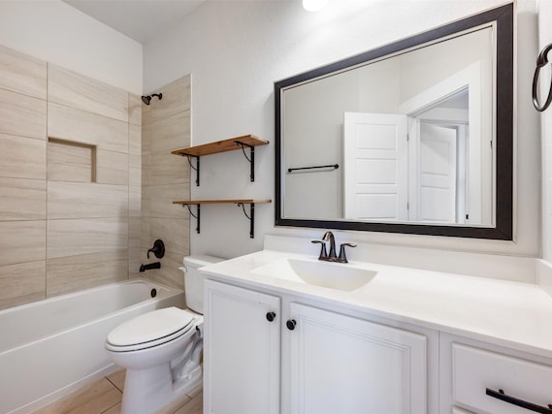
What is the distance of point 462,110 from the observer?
3.25 ft

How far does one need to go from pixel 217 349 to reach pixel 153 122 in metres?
2.06

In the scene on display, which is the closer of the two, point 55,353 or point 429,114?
point 429,114

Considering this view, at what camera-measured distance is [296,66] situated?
143 centimetres

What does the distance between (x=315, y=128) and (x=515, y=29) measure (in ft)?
2.70

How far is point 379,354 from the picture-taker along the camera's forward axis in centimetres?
69

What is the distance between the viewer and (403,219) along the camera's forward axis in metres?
1.12

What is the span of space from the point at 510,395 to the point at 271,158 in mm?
1332

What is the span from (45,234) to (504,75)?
2.80 m

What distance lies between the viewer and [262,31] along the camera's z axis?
155 centimetres

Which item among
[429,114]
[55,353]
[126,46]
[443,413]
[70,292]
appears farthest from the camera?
[126,46]

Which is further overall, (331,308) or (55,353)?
(55,353)

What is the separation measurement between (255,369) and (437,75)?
55.2 inches

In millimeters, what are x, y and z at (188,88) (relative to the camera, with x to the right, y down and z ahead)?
(-710, -958, 1942)

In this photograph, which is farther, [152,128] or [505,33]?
[152,128]

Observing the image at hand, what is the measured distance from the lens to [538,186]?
34.5 inches

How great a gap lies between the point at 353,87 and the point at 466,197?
2.39 ft

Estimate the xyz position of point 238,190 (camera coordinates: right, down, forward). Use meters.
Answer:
(-0.27, -0.11, 1.68)

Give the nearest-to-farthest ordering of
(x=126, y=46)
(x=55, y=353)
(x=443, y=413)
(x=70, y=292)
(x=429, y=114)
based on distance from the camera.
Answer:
(x=443, y=413)
(x=429, y=114)
(x=55, y=353)
(x=70, y=292)
(x=126, y=46)

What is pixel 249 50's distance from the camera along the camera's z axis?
161 centimetres

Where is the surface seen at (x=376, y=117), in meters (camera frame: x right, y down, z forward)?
(0.49, -0.43, 1.19)

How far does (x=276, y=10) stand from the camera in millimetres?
1491

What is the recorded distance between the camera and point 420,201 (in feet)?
3.54
